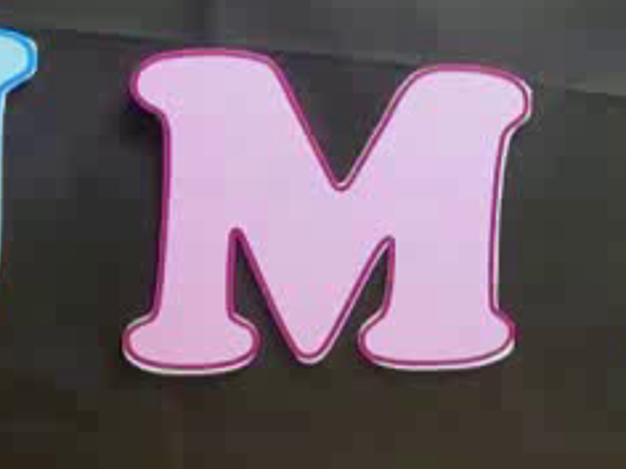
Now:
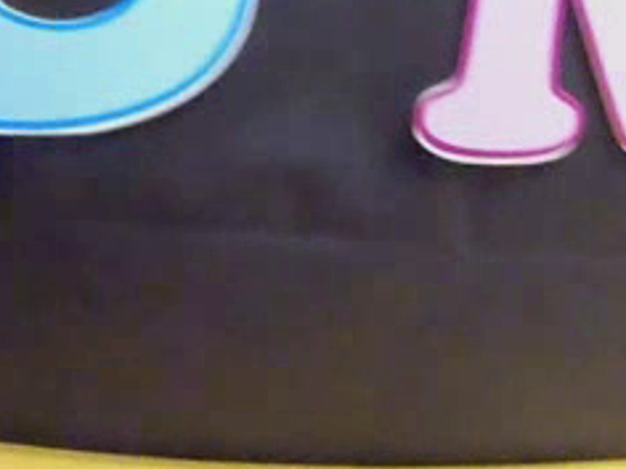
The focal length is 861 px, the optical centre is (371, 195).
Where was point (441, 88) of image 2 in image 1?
[141, 320]
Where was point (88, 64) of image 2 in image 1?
out of view
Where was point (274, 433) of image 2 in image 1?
out of view
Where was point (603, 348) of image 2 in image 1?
out of view
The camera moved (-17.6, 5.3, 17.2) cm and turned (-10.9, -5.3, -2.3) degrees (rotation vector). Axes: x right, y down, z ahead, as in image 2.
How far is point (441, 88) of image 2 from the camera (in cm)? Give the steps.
Same point in image 1: (141, 320)
Lens distortion: too large to triangulate
Depth by eye ≈ 56.9 cm
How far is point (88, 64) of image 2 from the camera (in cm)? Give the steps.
Same point in image 1: out of view, so can't triangulate
Depth by eye ≈ 52.0 cm
